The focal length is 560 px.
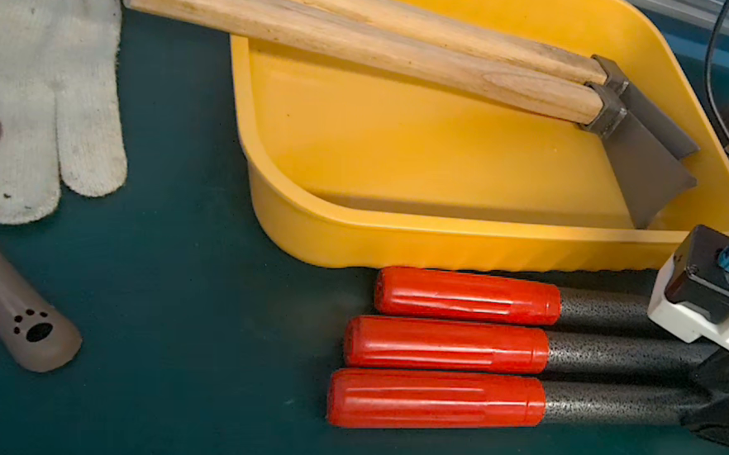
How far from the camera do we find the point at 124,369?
274mm

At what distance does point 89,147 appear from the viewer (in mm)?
314

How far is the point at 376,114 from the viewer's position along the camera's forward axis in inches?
15.07

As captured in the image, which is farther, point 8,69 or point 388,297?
point 8,69

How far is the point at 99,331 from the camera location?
28.0 centimetres

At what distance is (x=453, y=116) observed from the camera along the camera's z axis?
0.404 meters

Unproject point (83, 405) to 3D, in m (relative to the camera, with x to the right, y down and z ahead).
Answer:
(-0.105, 0.066, 0.264)

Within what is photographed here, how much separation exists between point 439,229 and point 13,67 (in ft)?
0.719

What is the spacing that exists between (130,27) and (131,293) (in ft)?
0.514

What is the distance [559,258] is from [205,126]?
8.57 inches

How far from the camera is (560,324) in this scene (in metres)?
0.330

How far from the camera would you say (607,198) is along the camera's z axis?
1.327ft

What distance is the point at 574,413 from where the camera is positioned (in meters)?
0.286

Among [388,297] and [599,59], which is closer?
[388,297]

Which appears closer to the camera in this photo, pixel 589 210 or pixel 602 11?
pixel 589 210

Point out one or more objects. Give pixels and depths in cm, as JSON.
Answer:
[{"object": "white glove", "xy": [11, 8], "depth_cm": 34.3}]

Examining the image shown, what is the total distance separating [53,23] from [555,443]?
1.117 ft

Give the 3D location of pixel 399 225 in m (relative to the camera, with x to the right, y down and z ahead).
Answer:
(0.020, 0.000, 0.268)
